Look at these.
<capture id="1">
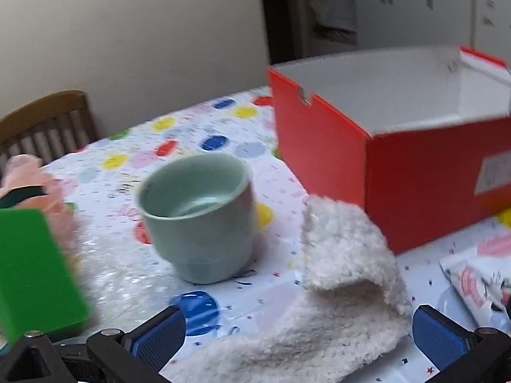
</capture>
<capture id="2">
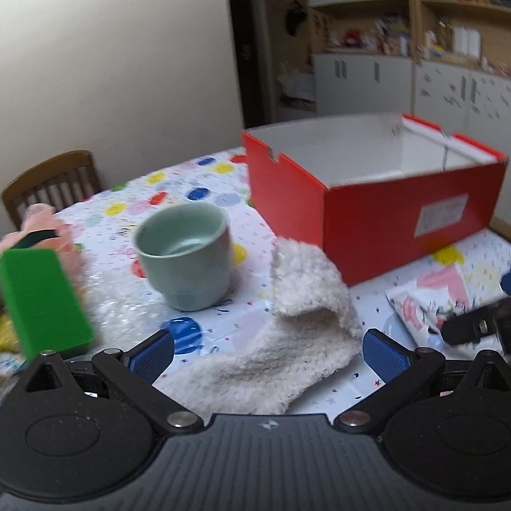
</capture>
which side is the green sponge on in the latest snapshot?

left

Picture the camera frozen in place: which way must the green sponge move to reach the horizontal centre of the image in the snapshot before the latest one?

right

